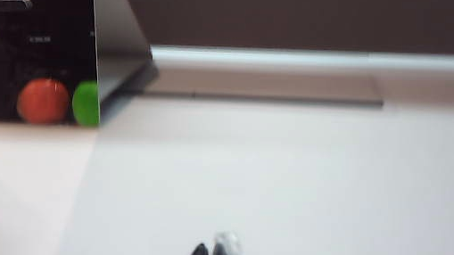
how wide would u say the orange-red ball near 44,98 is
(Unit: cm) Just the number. 5.8
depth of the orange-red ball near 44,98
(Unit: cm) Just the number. 46.6
